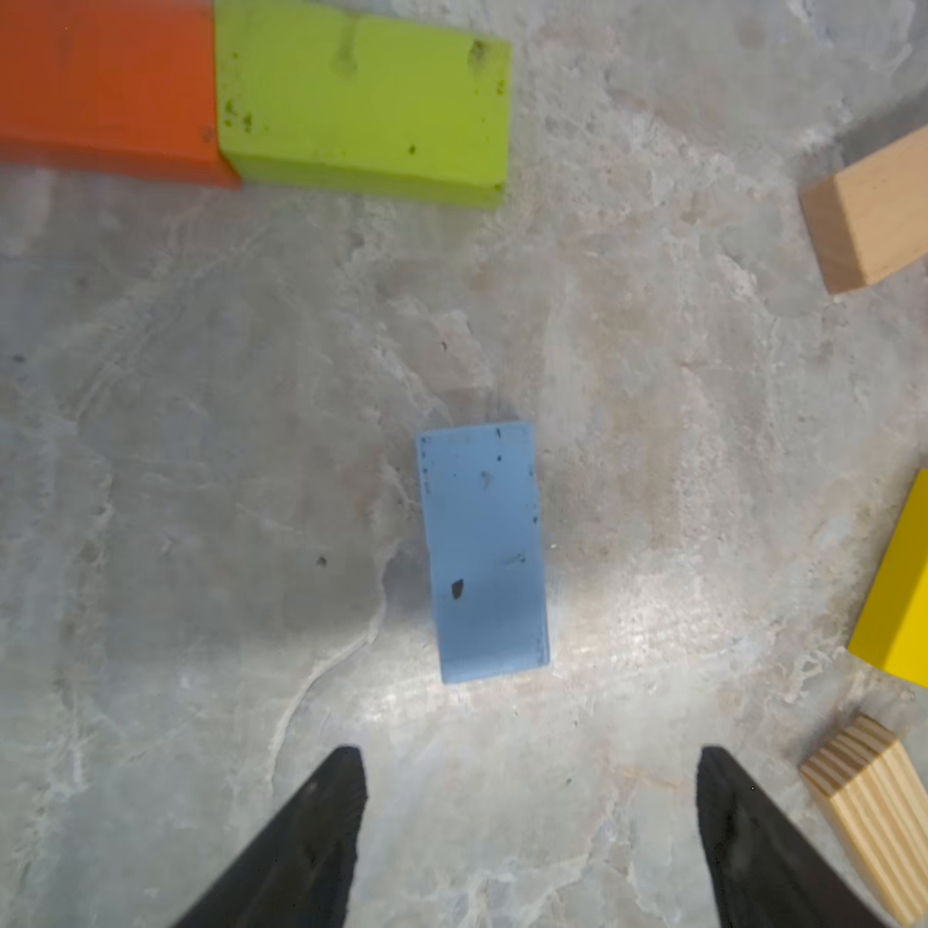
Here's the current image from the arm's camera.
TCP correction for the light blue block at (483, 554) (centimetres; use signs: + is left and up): (1.2, 1.3)
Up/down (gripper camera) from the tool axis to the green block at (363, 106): up
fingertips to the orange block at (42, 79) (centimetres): 15.6
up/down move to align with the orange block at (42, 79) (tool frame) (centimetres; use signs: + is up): 10.7
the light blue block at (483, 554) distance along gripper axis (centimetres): 4.3
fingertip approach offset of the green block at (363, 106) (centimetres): 7.1
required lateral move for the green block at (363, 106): left
